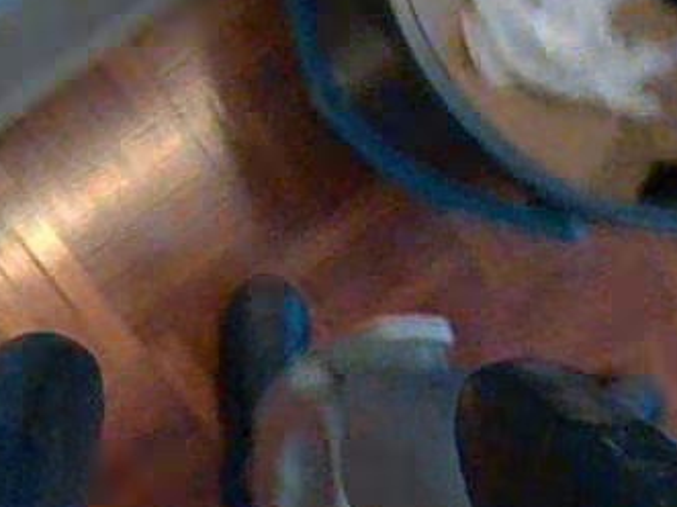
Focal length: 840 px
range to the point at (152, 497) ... 582 millimetres
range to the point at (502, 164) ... 396 millimetres
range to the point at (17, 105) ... 554 millimetres
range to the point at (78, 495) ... 82 millimetres
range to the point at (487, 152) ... 412 millimetres
